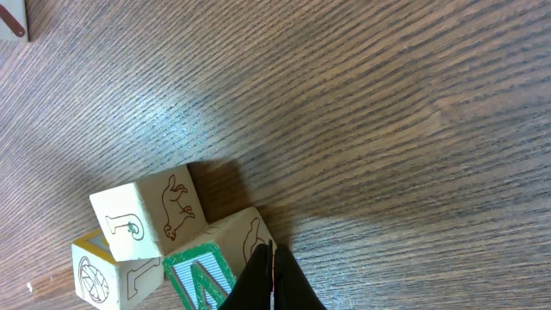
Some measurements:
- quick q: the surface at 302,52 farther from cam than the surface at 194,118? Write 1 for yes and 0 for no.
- 0
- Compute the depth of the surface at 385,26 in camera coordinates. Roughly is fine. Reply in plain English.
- Looks like 0.08m.
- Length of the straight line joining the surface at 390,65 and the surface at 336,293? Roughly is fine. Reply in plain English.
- About 0.09m apart.
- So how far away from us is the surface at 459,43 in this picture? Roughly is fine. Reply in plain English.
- Approximately 0.08m.
